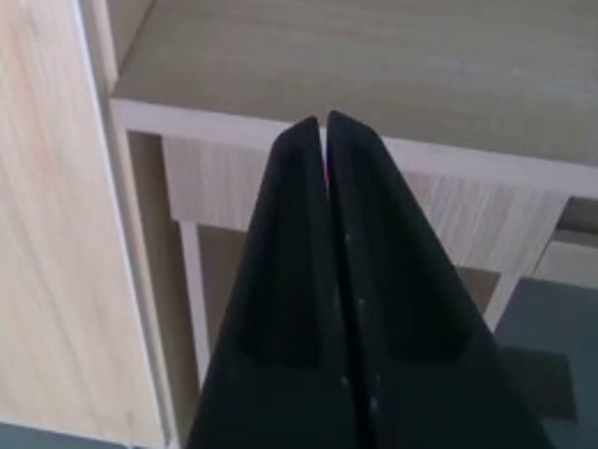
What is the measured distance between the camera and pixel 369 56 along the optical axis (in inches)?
20.92

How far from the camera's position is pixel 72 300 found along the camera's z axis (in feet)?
2.267

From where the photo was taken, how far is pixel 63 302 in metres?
0.696

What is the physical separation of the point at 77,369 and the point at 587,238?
0.517 m

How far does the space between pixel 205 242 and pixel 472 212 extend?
227mm

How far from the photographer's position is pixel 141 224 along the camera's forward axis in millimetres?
605

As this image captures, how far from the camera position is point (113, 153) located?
538 mm

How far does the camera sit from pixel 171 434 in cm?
89.2

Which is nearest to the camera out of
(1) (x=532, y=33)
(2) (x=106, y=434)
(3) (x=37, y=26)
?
(3) (x=37, y=26)

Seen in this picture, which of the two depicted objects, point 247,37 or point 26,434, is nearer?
point 247,37

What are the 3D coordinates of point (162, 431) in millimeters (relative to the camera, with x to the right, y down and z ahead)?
(-161, 239, 886)

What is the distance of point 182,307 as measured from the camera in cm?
76.9

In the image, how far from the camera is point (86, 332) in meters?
0.732

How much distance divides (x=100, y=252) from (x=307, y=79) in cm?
23.9

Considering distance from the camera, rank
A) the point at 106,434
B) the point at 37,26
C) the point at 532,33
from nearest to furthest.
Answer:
the point at 37,26, the point at 532,33, the point at 106,434

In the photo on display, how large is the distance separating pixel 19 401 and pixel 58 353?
0.145 metres

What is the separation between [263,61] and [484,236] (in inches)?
8.09

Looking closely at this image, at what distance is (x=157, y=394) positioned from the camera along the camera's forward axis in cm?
81.6

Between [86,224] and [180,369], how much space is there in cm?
28.1

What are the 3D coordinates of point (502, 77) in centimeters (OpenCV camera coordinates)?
(13.9, -10.3, 53.0)

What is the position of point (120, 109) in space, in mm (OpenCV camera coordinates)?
(-122, -78, 501)

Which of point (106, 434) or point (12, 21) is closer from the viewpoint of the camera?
point (12, 21)
